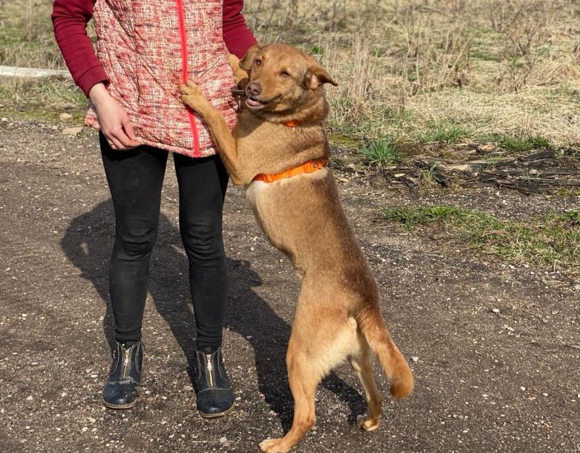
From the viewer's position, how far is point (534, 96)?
26.2ft

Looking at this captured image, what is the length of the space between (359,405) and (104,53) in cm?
195

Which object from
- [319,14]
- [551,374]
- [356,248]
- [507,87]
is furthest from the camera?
[319,14]

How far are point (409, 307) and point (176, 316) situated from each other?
1400 mm

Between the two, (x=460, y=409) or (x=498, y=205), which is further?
(x=498, y=205)

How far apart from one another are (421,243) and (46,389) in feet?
9.35

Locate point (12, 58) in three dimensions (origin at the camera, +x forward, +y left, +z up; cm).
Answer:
(990, 370, 224)

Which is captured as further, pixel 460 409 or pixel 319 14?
pixel 319 14

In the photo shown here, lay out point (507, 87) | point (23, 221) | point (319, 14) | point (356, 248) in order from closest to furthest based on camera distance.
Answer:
point (356, 248) → point (23, 221) → point (507, 87) → point (319, 14)

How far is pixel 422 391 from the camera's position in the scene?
361 centimetres

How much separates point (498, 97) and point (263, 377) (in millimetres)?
5388

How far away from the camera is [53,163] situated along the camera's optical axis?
697 cm

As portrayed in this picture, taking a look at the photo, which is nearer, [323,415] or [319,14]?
[323,415]

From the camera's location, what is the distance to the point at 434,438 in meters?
3.26

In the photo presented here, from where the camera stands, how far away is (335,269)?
310 centimetres

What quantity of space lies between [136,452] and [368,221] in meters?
3.05

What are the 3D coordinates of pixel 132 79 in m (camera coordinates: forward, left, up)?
(2.94, 0.63, 0.58)

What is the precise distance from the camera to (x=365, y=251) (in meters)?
5.23

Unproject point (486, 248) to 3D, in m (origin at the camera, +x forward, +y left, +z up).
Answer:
(5.19, -1.37, -0.16)

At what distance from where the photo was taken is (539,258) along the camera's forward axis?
16.5 ft

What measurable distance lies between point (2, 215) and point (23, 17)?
7.38 meters

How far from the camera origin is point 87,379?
3.65 m

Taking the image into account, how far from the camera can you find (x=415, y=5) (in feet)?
40.6
